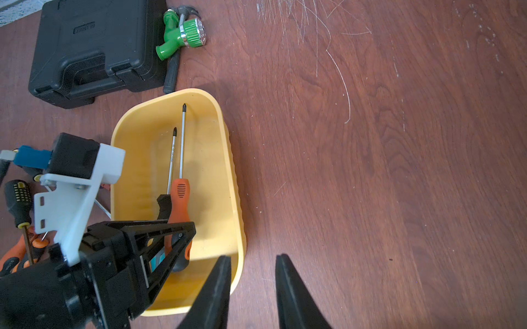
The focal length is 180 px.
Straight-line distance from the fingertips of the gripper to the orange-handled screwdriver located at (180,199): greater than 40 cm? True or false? false
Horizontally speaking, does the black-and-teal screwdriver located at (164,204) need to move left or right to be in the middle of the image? right
